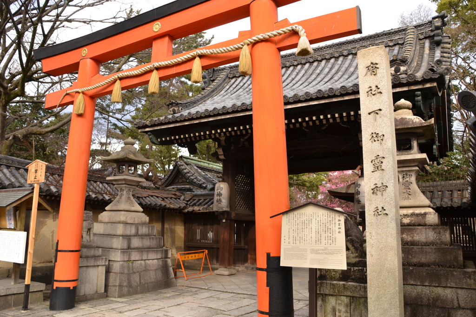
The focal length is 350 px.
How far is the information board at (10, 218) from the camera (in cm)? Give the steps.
Edges: (9, 208), (10, 228)
True size ≈ 38.4 cm
Size in pixels = √((10 - 9)² + (228 - 208)²) = 20 px
Depth = focal length · true size / size in pixels = 350 · 38.4 / 20 = 672.0 cm
